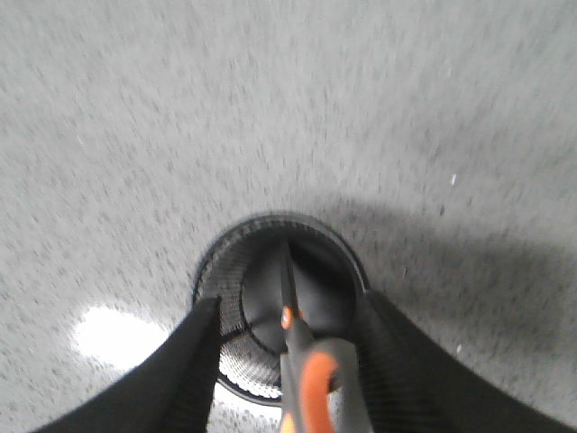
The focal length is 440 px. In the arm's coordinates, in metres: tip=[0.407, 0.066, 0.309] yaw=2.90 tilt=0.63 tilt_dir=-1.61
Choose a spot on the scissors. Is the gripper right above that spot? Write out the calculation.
Scissors: pixel (315, 380)
Where the gripper would land: (308, 325)
Error right in the picture ≈ 0.006 m
Error up in the picture ≈ -0.012 m
Picture right, in the arm's axes = (cos(yaw), sin(yaw)) = (cos(2.90), sin(2.90)) = (-0.971, 0.239)
Picture up, in the arm's axes = (-sin(yaw), cos(yaw)) = (-0.239, -0.971)
Move = error right × picture right + error up × picture up = 0.006 × (-0.971, 0.239) + (-0.012) × (-0.239, -0.971) = (-0.003, 0.013) m
Target = tip + move = (0.407, 0.066) + (-0.003, 0.013) = (0.404, 0.079) m
Distance to move = √((-0.003)² + 0.013²) = 0.013 m
Lined up (within 0.02 m)? 0.013 < 0.02, so yes
